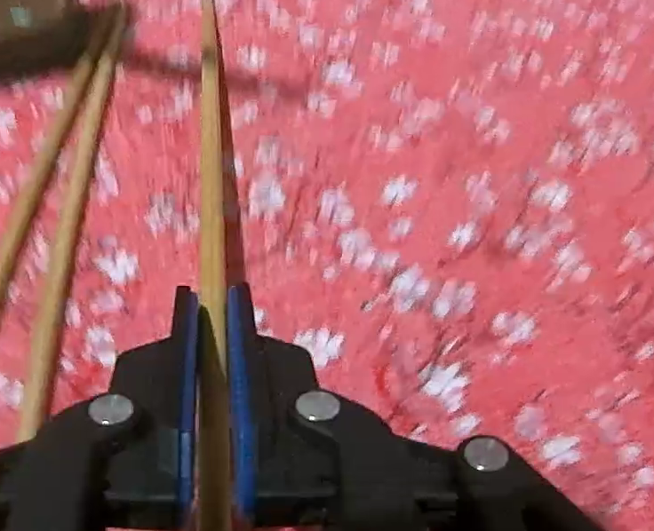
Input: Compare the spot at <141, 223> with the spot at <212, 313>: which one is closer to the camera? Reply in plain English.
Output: Of the two, the spot at <141, 223> and the spot at <212, 313>, the one nearest the camera is the spot at <212, 313>.
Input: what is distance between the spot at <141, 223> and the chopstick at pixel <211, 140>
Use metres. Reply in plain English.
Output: The spot at <141, 223> and the chopstick at pixel <211, 140> are 0.037 metres apart.
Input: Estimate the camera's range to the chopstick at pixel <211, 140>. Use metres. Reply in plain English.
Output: The chopstick at pixel <211, 140> has a depth from the camera of 0.162 metres.
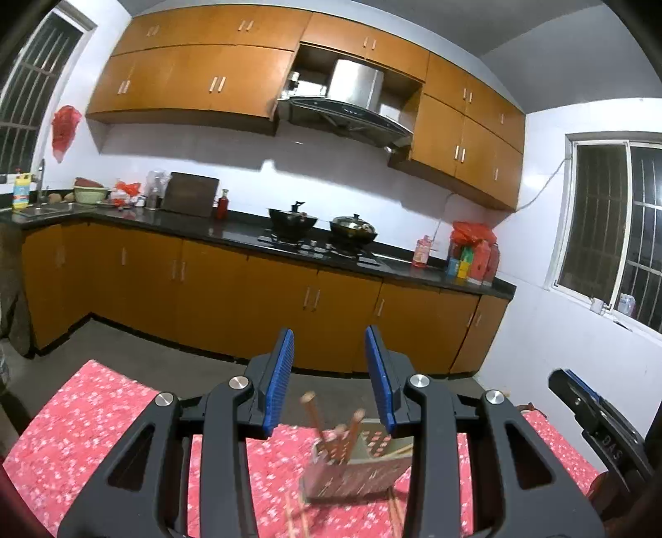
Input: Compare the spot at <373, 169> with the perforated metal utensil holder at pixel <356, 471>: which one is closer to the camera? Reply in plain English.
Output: Of the two, the spot at <373, 169> and the perforated metal utensil holder at pixel <356, 471>, the one nearest the camera is the perforated metal utensil holder at pixel <356, 471>.
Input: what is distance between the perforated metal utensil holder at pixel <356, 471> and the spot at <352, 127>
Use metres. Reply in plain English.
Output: The perforated metal utensil holder at pixel <356, 471> and the spot at <352, 127> are 1.737 metres apart.
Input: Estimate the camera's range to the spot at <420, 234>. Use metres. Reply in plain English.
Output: The spot at <420, 234> has a depth from the camera of 2.024 metres.
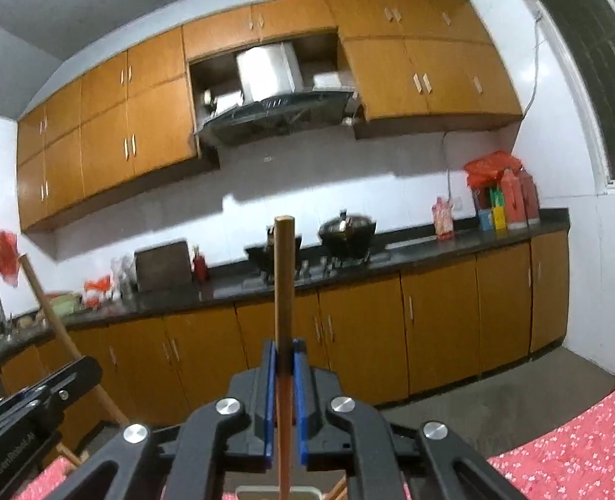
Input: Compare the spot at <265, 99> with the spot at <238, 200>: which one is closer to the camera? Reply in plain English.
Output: Of the two, the spot at <265, 99> and the spot at <238, 200>, the one nearest the camera is the spot at <265, 99>.
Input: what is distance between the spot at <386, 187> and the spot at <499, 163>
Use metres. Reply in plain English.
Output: The spot at <386, 187> and the spot at <499, 163> are 0.807 metres apart.
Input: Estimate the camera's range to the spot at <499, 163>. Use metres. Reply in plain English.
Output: The spot at <499, 163> has a depth from the camera of 1.605 metres.
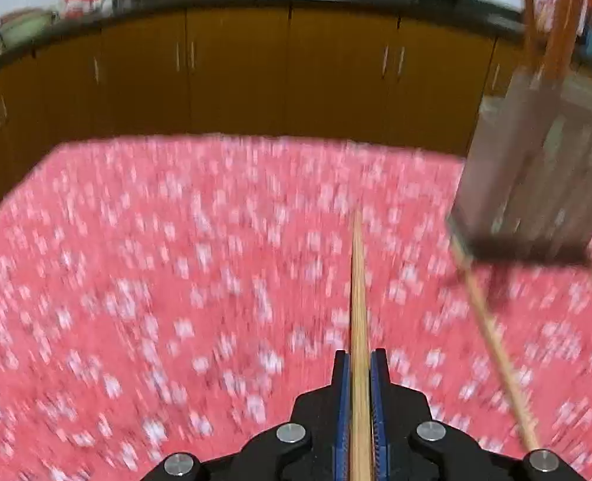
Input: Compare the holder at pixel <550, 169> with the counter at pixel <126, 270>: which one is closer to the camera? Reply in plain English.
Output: Of the two, the holder at pixel <550, 169> and the counter at pixel <126, 270>, the one nearest the camera is the holder.
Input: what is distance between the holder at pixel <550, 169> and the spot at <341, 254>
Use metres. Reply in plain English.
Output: The holder at pixel <550, 169> and the spot at <341, 254> are 0.158 metres apart.
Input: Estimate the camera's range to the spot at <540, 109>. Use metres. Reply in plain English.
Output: The spot at <540, 109> has a depth from the camera of 0.166 metres.
